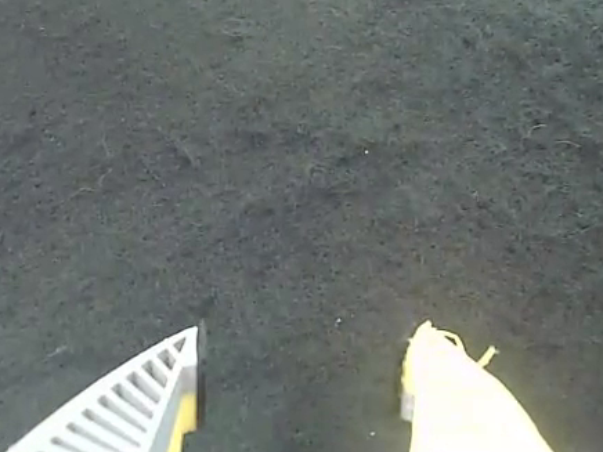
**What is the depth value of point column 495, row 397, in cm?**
10.5 cm

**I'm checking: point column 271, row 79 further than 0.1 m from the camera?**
yes

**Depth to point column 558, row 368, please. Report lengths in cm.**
17.2 cm

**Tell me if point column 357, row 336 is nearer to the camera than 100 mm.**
no

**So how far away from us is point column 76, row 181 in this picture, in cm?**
17.8 cm

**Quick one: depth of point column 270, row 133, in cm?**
18.8 cm

